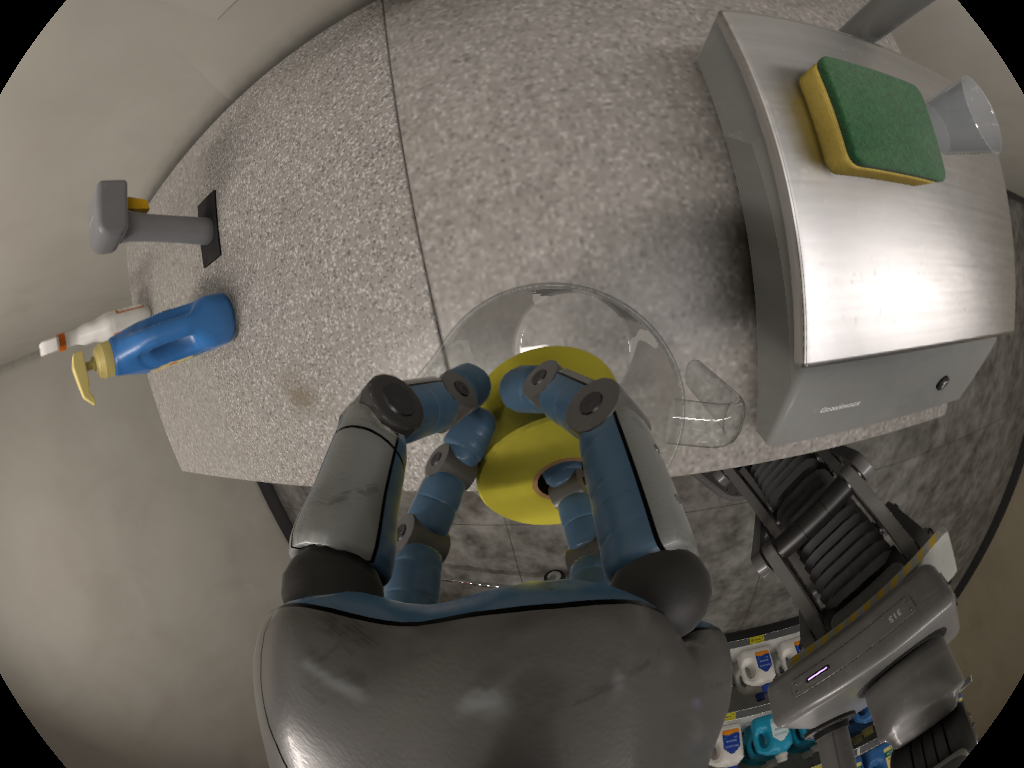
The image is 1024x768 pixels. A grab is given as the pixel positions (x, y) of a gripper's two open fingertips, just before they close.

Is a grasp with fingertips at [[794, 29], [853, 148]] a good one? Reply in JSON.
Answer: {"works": false, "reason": "finger_hits_object"}

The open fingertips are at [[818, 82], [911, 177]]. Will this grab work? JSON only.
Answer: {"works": false, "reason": "too_narrow"}

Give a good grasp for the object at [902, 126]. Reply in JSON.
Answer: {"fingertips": [[808, 62], [858, 191]]}

